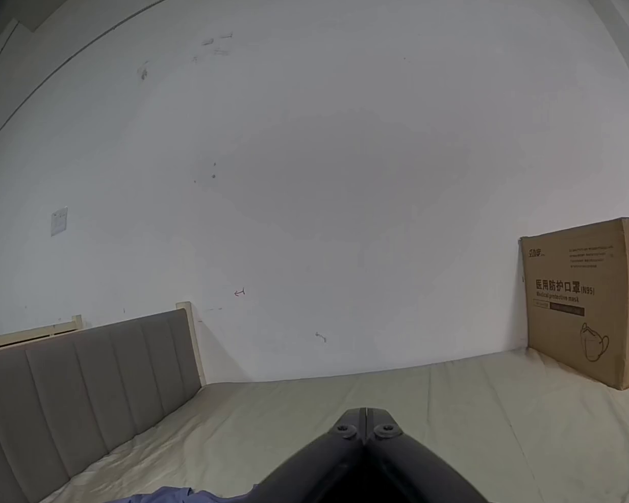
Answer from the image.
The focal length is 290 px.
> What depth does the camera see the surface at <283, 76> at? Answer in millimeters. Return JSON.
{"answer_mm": 1283}
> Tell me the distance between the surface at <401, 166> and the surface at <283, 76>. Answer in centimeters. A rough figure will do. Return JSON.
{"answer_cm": 74}
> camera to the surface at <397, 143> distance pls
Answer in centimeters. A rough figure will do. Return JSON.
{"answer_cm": 117}
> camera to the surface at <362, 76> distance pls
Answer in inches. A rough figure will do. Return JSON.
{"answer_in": 48}
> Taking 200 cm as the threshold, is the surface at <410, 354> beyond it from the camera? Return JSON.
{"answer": false}
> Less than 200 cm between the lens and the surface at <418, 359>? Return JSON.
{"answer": true}
